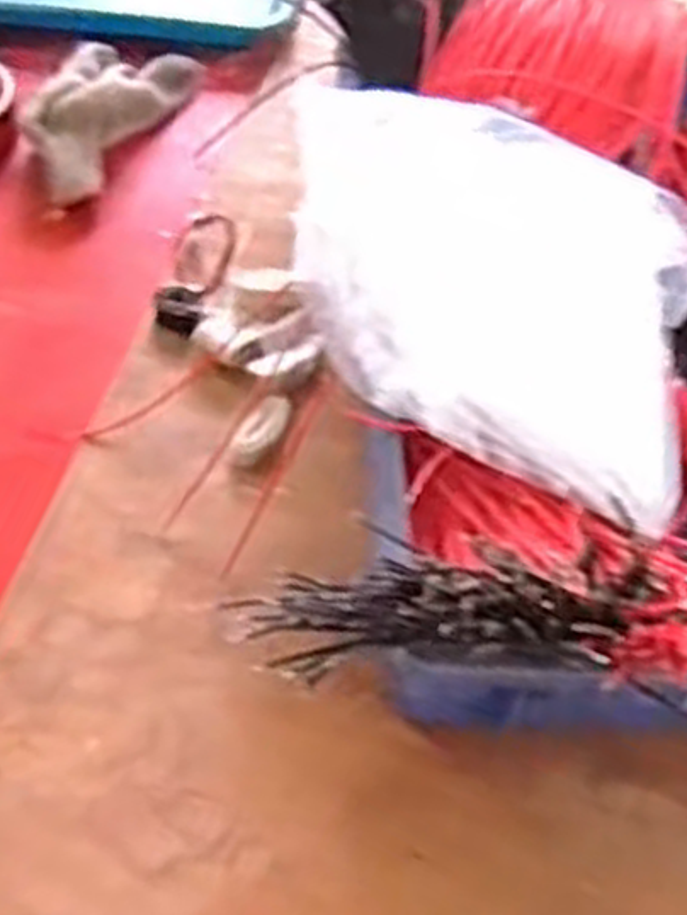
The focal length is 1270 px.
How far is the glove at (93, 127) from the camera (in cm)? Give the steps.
Opposite edges: (192, 57), (49, 202)
Actual size ≈ 13.0 cm
Size in pixels = sqrt((192 - 49)^2 + (202 - 57)^2) = 204 px
Distance = focal length * actual size / size in pixels = 1270 * 13.0 / 204 = 80.9 cm
